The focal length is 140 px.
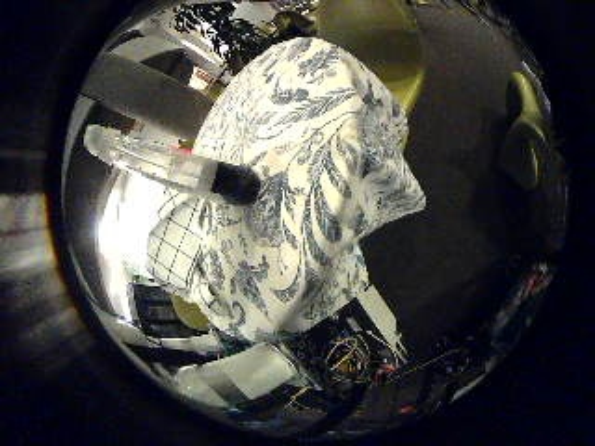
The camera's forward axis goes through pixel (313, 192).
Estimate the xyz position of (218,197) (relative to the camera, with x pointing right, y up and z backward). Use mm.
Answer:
(-111, -12, -135)

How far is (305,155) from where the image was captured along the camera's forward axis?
0.140 m

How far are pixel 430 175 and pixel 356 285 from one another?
29.95 inches

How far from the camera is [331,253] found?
0.116 metres

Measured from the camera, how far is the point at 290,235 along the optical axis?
128 mm

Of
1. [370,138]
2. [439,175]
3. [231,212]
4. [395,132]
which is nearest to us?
[370,138]

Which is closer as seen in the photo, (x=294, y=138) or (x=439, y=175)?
(x=294, y=138)

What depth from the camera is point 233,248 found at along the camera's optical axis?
0.178 meters

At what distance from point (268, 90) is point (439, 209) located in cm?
94.2

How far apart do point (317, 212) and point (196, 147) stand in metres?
0.761

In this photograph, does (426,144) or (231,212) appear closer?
(231,212)

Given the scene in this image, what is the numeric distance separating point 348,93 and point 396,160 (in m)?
0.120

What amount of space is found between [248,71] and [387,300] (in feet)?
4.322

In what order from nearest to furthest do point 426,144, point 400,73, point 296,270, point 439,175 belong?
point 296,270 < point 400,73 < point 439,175 < point 426,144

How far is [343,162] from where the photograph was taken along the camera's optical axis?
0.383 feet

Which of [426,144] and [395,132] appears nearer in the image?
[395,132]

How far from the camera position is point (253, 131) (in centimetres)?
21.5

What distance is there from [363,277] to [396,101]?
0.560 m

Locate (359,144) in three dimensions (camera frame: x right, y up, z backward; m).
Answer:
(0.039, 0.040, -0.123)

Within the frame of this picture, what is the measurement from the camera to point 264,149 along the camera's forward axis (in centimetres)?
18.2

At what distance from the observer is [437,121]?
0.722m

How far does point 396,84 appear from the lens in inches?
17.03

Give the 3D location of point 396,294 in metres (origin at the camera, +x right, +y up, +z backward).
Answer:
(0.461, -0.625, -0.606)
